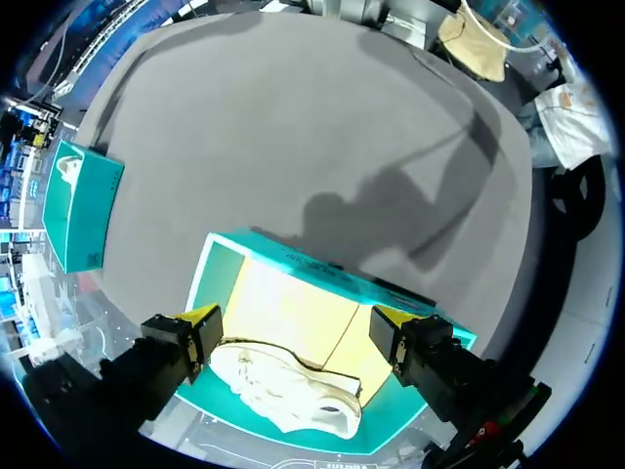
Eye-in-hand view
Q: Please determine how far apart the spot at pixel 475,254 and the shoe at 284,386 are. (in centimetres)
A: 43.5
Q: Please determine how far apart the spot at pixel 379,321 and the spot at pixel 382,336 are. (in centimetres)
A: 0.9
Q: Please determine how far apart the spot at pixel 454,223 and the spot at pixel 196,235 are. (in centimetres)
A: 48.8
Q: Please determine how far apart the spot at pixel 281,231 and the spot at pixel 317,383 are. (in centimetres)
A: 26.8
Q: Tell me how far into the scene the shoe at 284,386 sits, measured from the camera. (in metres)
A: 0.261
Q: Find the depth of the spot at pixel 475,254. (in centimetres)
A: 32.0
